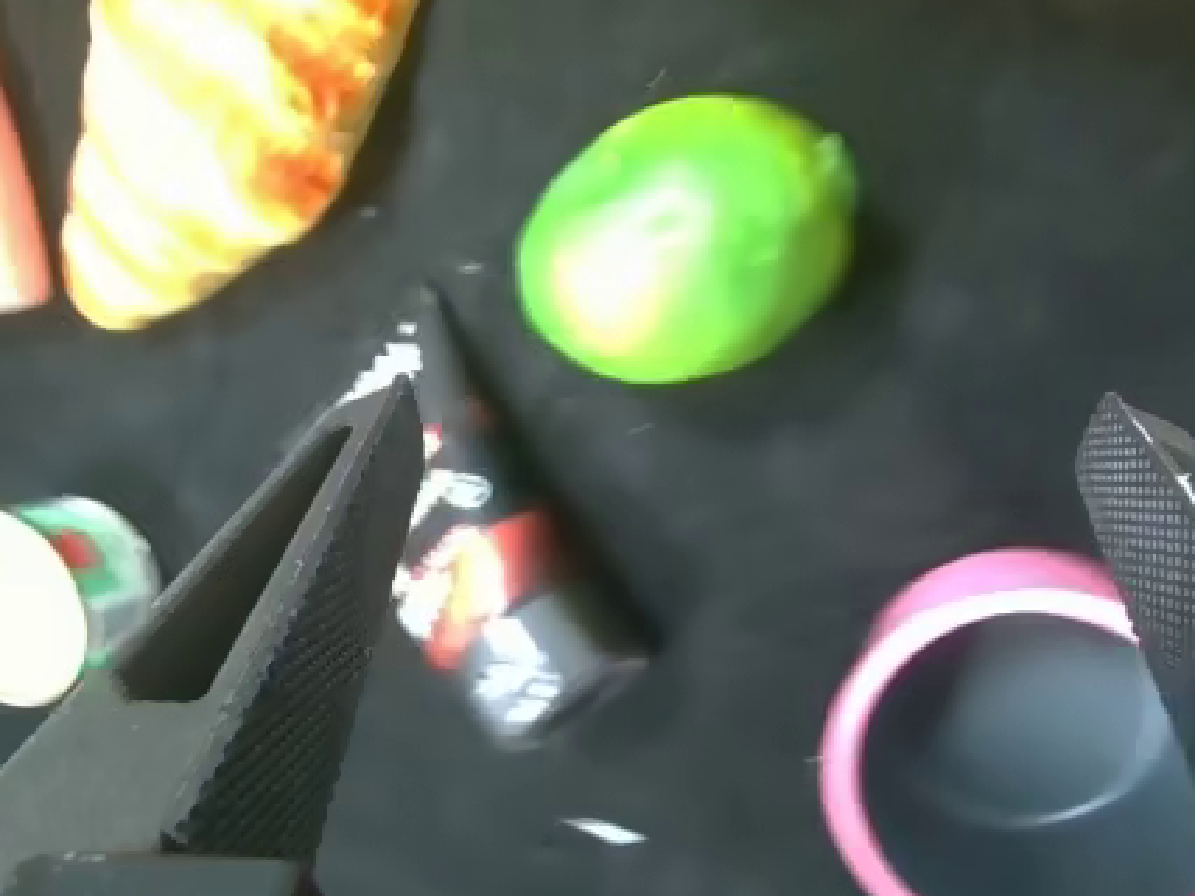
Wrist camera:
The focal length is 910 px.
A gripper closing on the round green lime-like fruit at 684,236 needs an opening of about 7.5 cm.
Seen from the camera, of the round green lime-like fruit at 684,236 and the croissant at 244,54 the further one is the croissant.
